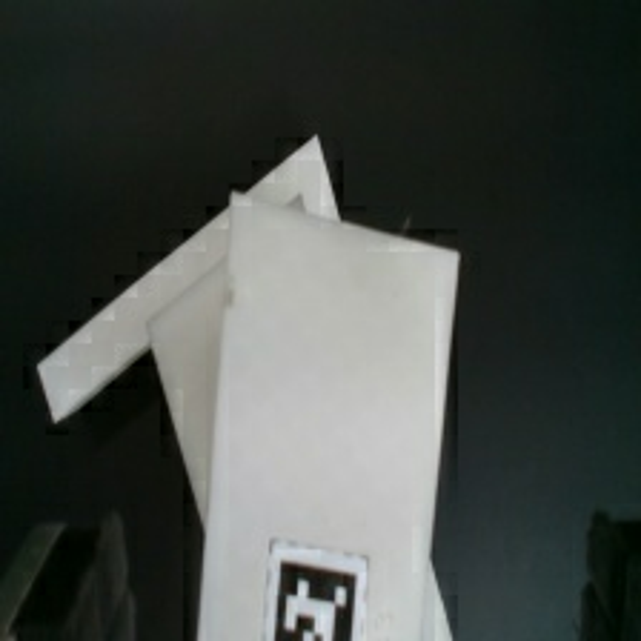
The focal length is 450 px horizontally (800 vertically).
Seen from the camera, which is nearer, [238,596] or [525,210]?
[238,596]

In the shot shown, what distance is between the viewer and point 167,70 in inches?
10.83

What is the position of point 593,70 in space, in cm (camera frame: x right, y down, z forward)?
(17.6, -9.1, 29.7)

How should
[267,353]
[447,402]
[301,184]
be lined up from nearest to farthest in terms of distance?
[267,353] → [301,184] → [447,402]

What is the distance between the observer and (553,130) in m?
0.296

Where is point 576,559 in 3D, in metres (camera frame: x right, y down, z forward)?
(0.169, 0.092, 0.305)

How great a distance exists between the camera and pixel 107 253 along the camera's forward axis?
10.81 inches

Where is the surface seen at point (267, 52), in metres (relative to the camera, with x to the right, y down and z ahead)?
(-0.036, -0.091, 0.280)

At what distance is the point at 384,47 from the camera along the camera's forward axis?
286mm

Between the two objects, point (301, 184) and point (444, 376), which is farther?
point (301, 184)

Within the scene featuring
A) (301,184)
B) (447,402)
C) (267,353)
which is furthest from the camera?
(447,402)

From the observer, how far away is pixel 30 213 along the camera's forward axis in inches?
10.64

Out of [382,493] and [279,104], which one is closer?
[382,493]

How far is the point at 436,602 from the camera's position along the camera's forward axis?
26.6 centimetres

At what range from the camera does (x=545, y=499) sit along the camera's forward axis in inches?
11.89

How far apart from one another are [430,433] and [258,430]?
0.140 ft

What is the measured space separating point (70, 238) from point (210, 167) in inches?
3.40

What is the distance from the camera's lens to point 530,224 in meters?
0.296

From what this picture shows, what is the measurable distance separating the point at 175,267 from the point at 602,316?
272 mm

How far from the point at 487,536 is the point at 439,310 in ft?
0.724

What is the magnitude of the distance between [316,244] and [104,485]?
227mm

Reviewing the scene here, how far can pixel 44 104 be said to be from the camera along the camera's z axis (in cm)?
27.0

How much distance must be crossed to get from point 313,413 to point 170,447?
19.7 centimetres
